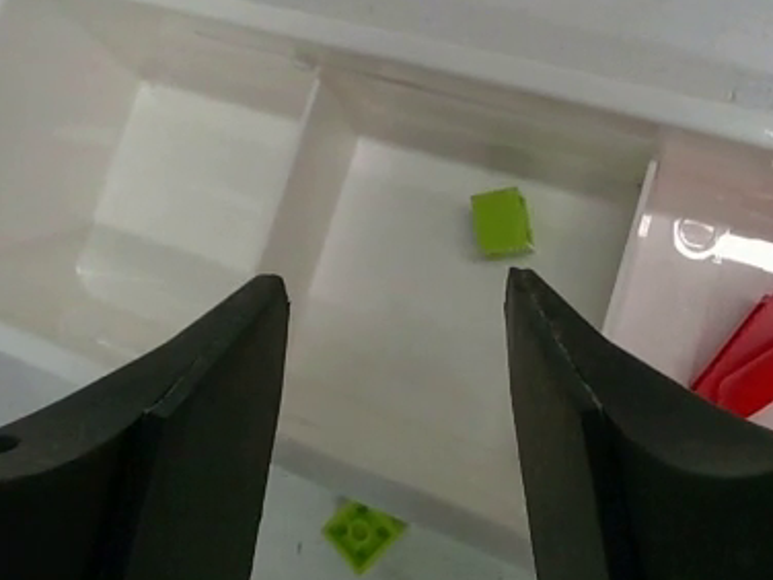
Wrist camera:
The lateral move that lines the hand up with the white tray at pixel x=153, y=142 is 3 in to the left.
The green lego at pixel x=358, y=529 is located 4 in from the end effector's fingertips.
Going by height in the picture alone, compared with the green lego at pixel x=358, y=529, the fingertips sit higher.
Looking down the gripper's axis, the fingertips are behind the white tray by 4 in.
